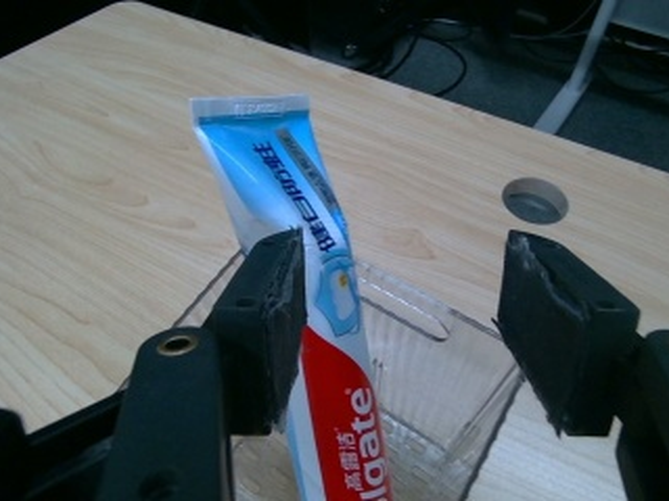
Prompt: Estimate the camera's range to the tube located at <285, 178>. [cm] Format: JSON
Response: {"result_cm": 15.2}

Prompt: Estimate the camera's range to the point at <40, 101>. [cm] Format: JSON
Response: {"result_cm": 44.8}

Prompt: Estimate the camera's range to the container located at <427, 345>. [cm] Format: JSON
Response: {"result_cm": 17.5}

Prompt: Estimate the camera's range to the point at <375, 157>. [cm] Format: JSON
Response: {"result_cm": 37.5}

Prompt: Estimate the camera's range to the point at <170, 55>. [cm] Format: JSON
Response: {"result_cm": 49.0}

